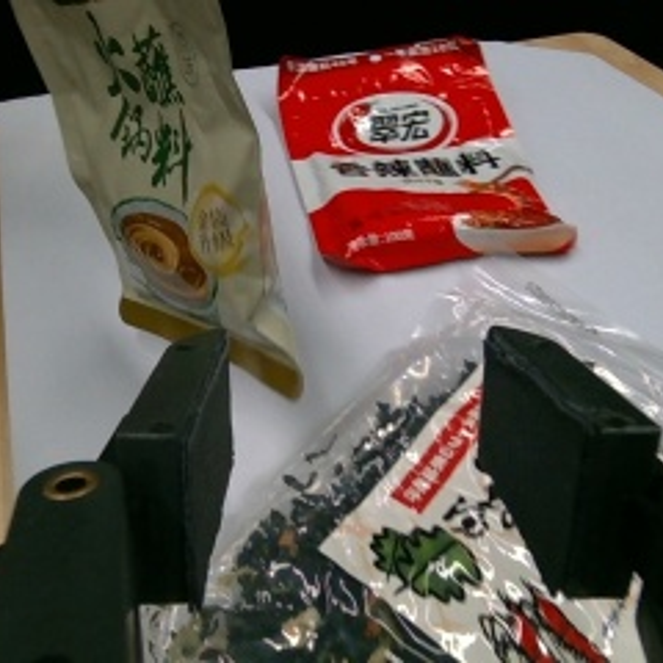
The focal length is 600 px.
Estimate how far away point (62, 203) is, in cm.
37.3
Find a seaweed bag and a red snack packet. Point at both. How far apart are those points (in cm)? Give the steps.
Seaweed bag: at (128, 56), depth ~ 18.6 cm
Red snack packet: at (418, 191), depth ~ 36.4 cm
Gap in the image plane ~ 12.3 cm
Depth gap = 36.4 - 18.6 = 17.8 cm
Distance = sqrt(gap in the image plane**2 + depth gap**2) = sqrt(12.3**2 + 17.8**2) = 21.6 cm
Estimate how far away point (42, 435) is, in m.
0.261
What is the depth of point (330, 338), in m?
0.299
